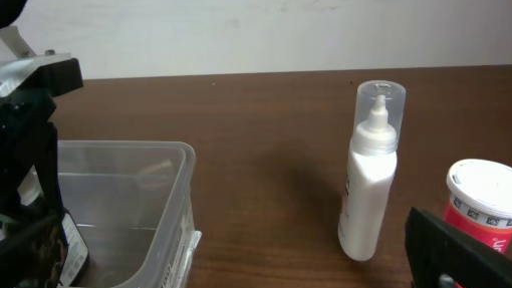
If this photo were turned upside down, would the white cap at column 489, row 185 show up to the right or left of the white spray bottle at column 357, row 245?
Left.

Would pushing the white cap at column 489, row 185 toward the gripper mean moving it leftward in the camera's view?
Yes.

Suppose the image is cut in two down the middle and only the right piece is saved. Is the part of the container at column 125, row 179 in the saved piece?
No.

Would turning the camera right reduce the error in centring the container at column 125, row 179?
No.

